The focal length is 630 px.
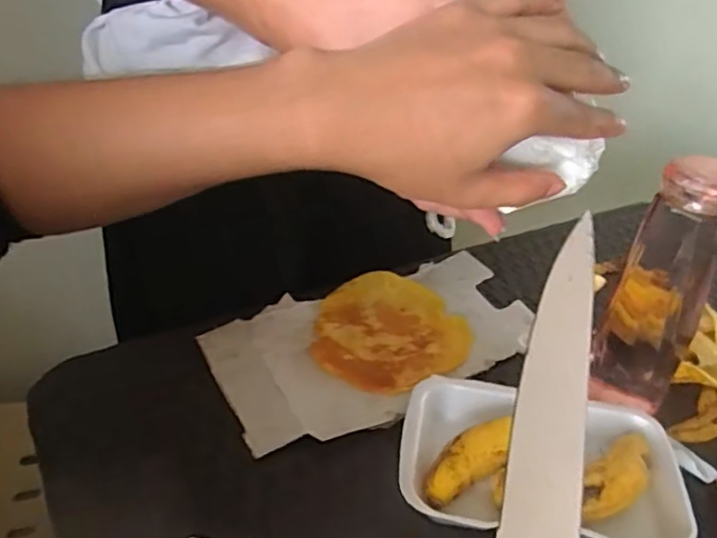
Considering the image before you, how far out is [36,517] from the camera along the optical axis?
0.778m

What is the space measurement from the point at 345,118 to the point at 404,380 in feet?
0.847

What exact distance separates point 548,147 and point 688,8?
1.221 meters

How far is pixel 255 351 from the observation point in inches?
19.42

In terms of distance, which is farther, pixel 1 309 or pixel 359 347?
pixel 1 309

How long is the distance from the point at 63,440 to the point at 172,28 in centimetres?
28.7

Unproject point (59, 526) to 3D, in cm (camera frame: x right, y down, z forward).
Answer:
(-17.0, 14.7, 37.1)

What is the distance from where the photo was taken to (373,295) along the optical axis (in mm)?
566

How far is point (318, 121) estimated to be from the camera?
0.274 m

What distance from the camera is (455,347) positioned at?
20.07 inches

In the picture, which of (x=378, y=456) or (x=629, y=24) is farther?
(x=629, y=24)

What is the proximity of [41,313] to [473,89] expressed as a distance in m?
0.779

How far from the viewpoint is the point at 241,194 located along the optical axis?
0.539m

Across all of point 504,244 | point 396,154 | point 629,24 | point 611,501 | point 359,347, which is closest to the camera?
point 396,154

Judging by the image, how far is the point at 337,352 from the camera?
1.650 ft

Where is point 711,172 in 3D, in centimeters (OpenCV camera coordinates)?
(21.7, -5.9, 37.1)

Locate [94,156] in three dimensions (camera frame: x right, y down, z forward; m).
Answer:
(-0.125, -0.053, 0.307)

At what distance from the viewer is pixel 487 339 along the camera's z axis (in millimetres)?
528

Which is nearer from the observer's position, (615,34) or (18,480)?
(18,480)

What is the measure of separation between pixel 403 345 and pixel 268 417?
0.418 feet

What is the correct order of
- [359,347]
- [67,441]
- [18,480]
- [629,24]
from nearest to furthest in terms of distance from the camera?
[67,441]
[359,347]
[18,480]
[629,24]

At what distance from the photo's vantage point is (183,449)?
1.390 feet

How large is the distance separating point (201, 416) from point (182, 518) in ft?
0.257
